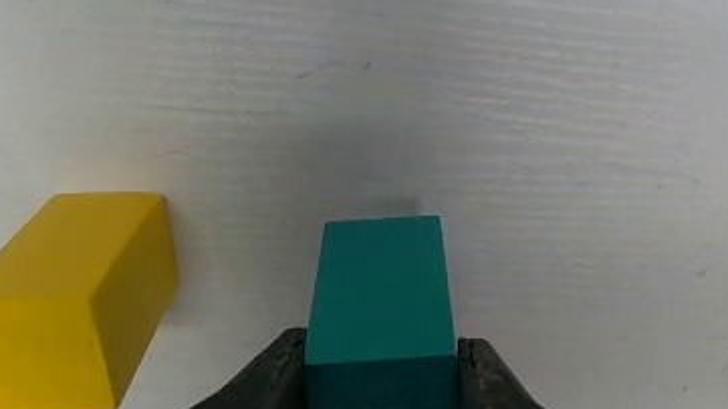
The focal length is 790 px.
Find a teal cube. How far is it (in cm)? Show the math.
Pixel: (380, 335)
Edge pixels: (305, 351), (454, 342)
Span in pixels = √((454 - 305)² + (351 - 342)²) = 149 px
Physical span ≈ 2.4 cm
Distance from the camera = focal length × physical span / span in pixels = 790 × 2.4 / 149 = 12.7 cm
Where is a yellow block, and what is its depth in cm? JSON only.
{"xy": [57, 321], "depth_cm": 13.7}
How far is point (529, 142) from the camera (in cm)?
17.7
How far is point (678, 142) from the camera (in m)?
0.18
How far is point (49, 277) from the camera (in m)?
0.14
